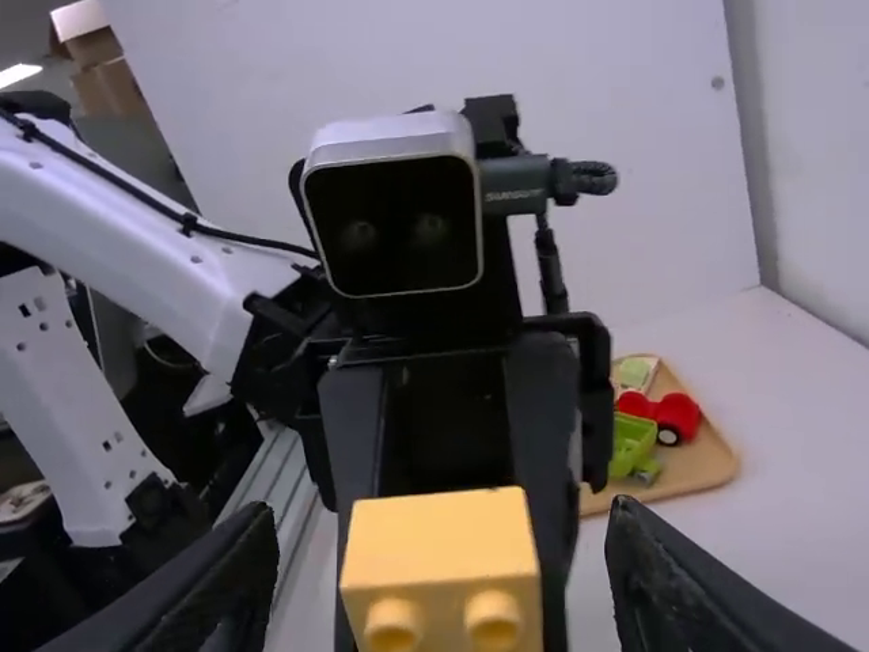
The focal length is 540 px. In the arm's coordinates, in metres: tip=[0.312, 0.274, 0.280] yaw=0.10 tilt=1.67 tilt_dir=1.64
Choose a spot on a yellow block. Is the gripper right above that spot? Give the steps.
Yellow block: at (439, 573)
Going straight down, the gripper lands at: (439, 527)
Gap right in the image ≈ 0.001 m
Gap up in the image ≈ -0.012 m
Image right, in the arm's axes = (cos(yaw), sin(yaw)) = (cos(0.10), sin(0.10)) = (0.995, 0.100)
Image up, in the arm's axes = (-sin(yaw), cos(yaw)) = (-0.100, 0.995)
Move = gap right · image right + gap up · image up = 0.001 · (0.995, 0.100) + (-0.012) · (-0.100, 0.995) = (0.002, -0.012) m
Target = tip + move = (0.312, 0.274) + (0.002, -0.012) = (0.314, 0.262) m
Distance to move = √(0.002² + (-0.012)²) = 0.012 m
Lined up (within 0.02 m)? 0.012 < 0.02, so yes
